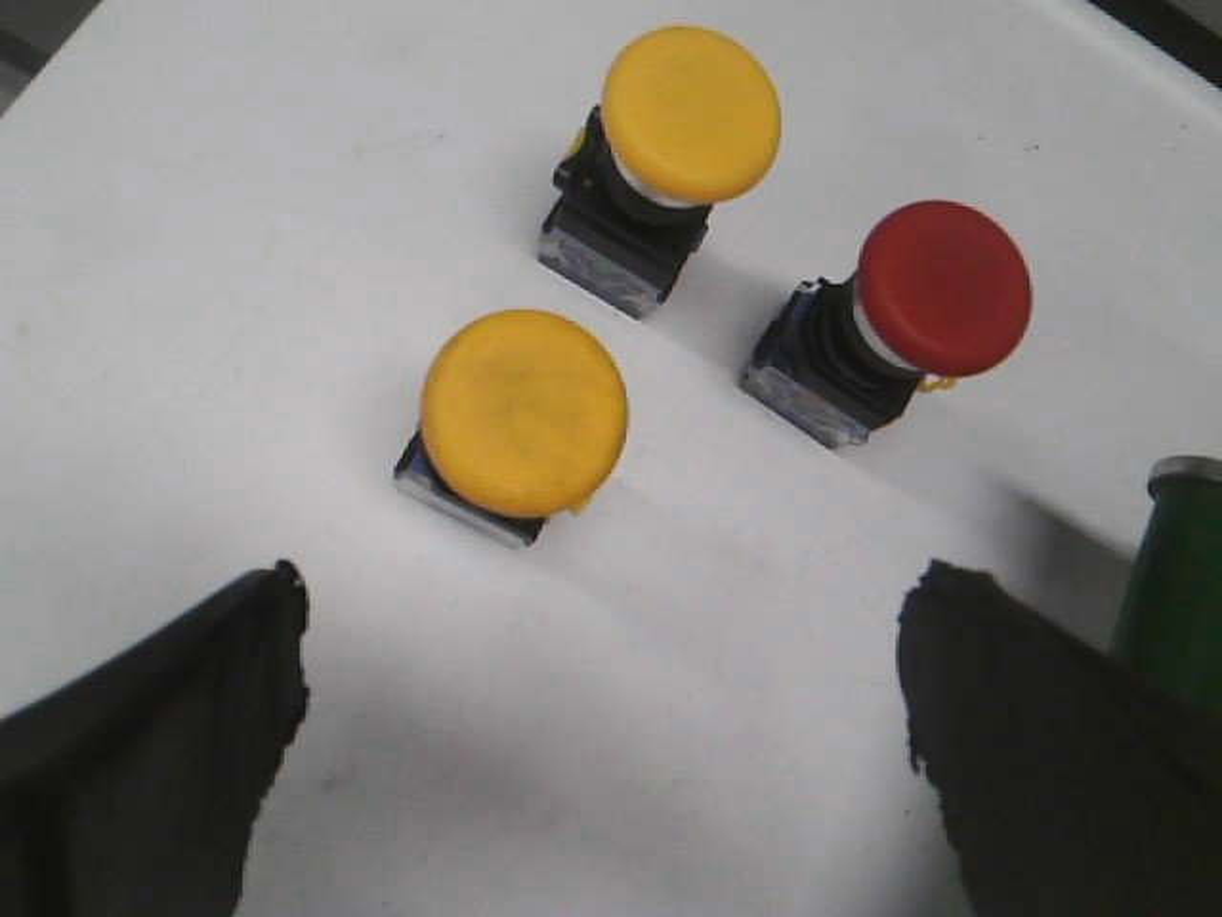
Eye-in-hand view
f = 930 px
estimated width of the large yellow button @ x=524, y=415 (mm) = 37
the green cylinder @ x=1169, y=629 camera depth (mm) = 199
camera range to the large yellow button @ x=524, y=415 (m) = 0.168
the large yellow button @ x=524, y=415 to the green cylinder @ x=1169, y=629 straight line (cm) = 14.4
